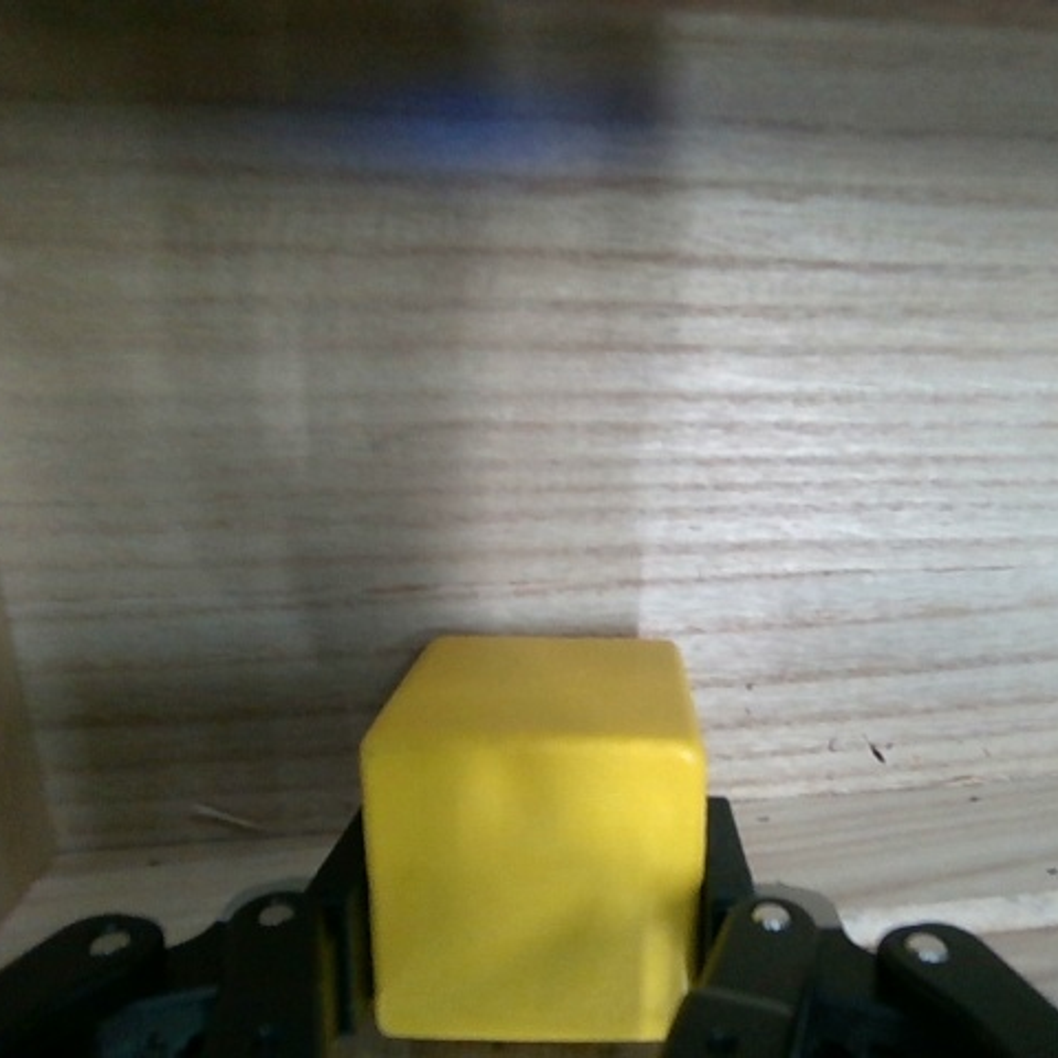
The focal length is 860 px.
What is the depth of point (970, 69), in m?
0.162
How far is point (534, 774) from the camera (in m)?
0.125
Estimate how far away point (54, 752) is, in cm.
17.1
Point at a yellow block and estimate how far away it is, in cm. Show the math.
Position in the image: (532, 765)
Edges: (366, 838), (704, 838)
Apparent span = 704 - 366 = 338 px
Physical span ≈ 5.0 cm
Distance from the camera = focal length · physical span / apparent span = 860 · 5.0 / 338 = 12.7 cm
